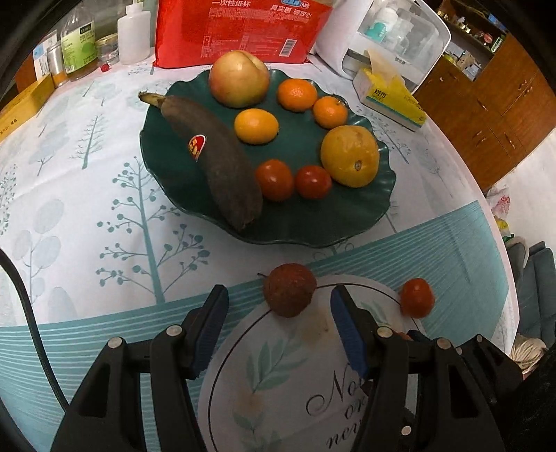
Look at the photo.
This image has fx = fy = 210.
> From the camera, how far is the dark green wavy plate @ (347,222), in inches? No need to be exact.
6 in or so.
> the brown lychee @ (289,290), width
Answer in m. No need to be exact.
Approximately 0.03 m.
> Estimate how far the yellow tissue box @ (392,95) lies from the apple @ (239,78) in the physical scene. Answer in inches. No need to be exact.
11 in or so.
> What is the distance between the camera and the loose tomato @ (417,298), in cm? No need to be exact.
It's roughly 14 cm from the lens.
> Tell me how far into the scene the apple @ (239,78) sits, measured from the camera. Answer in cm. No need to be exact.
It's roughly 16 cm from the lens.
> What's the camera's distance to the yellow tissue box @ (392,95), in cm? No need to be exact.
27 cm from the camera.
